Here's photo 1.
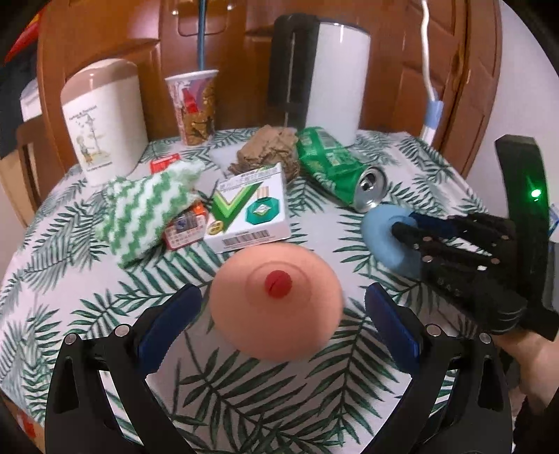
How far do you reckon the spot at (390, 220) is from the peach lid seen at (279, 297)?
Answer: 13.9 cm
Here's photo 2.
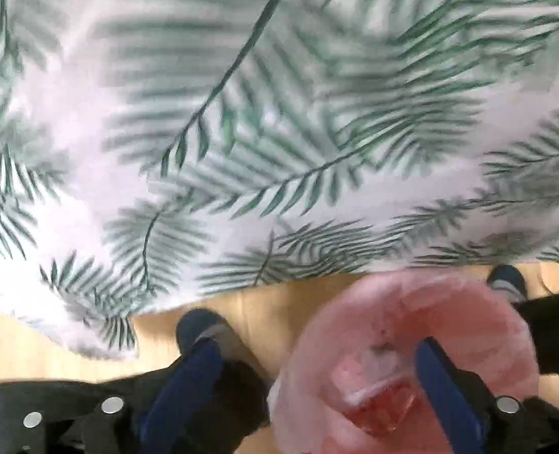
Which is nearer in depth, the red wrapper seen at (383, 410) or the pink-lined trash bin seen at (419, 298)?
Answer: The pink-lined trash bin
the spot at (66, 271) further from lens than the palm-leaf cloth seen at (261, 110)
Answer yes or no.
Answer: Yes
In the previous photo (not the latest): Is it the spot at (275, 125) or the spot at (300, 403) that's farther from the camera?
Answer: The spot at (275, 125)
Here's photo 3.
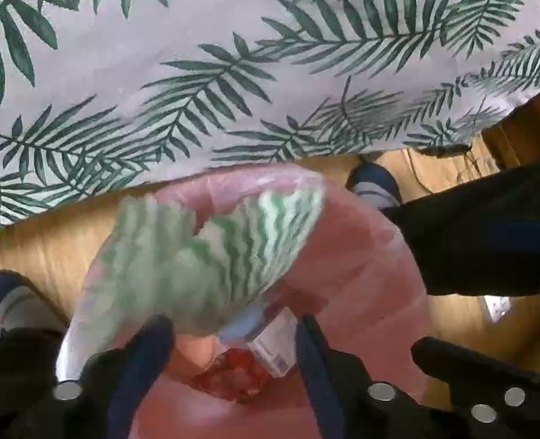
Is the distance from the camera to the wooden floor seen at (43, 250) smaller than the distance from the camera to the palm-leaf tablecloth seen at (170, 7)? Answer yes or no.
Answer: No
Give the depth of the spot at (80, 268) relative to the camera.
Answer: 52.1 cm
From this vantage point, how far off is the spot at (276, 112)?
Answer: 22.8 cm
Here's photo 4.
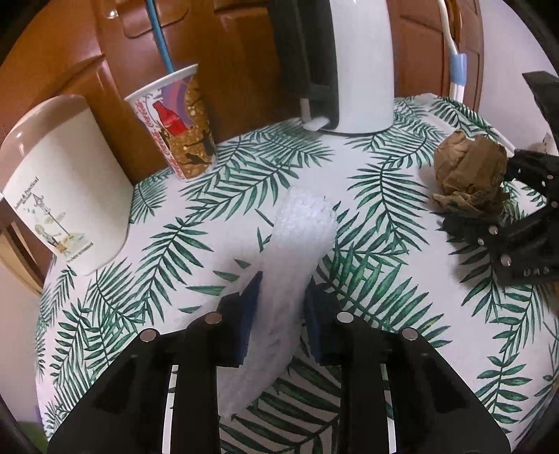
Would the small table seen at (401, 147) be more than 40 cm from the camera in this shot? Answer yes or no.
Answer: No
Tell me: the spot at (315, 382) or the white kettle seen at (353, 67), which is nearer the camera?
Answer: The spot at (315, 382)
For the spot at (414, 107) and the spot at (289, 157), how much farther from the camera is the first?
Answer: 5.5 cm
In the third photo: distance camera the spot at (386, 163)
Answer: 70.4 cm
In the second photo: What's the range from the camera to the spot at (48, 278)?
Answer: 20.2 cm
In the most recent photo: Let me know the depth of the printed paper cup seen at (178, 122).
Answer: 18.1 cm
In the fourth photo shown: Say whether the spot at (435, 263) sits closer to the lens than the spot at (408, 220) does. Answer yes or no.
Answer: Yes
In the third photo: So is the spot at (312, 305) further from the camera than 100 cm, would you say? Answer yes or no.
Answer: No
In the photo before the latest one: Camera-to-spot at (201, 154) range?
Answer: 23.9 cm
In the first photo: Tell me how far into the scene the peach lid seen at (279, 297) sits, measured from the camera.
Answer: 13.6 cm
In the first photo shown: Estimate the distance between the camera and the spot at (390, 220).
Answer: 19.7 cm
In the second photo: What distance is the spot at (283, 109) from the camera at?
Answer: 12.7 cm
